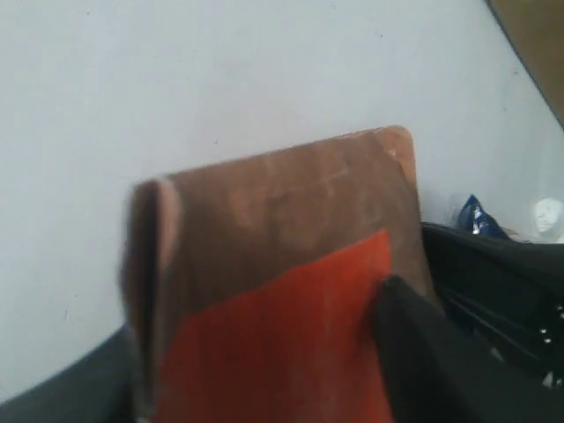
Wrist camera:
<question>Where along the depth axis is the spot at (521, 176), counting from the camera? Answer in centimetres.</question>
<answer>35.6 centimetres</answer>
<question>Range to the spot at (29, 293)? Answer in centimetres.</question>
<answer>15.9 centimetres</answer>
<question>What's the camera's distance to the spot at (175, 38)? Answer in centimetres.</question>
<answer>19.8 centimetres</answer>
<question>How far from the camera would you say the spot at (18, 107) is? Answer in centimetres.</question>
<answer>16.2 centimetres</answer>
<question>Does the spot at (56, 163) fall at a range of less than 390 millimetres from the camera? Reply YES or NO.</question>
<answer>YES</answer>
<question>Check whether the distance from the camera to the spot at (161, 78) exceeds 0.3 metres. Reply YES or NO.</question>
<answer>NO</answer>
